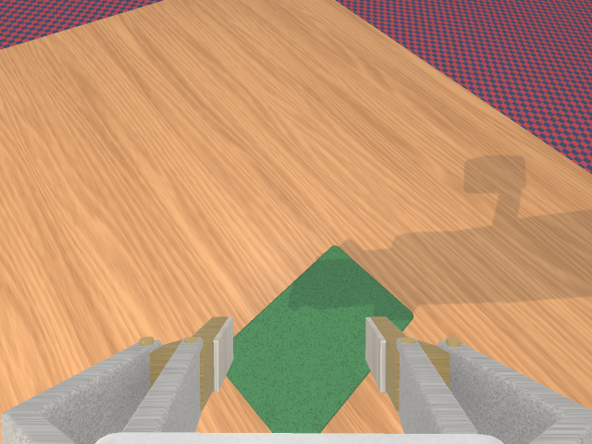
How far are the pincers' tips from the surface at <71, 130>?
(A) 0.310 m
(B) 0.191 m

A

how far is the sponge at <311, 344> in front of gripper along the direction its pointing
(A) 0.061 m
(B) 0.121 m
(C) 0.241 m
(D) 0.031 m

A

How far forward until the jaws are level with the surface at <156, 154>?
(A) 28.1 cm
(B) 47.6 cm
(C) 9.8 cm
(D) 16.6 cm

D

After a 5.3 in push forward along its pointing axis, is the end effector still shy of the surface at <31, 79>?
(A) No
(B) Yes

B

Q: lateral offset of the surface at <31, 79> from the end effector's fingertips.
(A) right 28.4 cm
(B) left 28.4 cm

B

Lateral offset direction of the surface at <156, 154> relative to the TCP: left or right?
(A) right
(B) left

B

